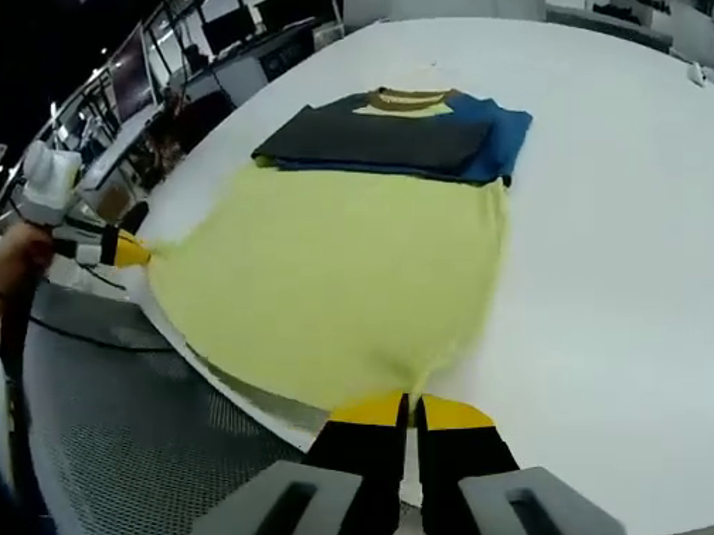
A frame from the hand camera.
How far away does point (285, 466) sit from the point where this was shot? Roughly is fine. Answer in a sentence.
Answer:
Along the camera's viewing axis, point (285, 466) is 6 centimetres out.
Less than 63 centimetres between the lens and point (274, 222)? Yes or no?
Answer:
Yes.
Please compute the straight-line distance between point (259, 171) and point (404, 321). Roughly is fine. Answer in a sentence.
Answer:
The actual distance between point (259, 171) and point (404, 321) is close to 30 centimetres.
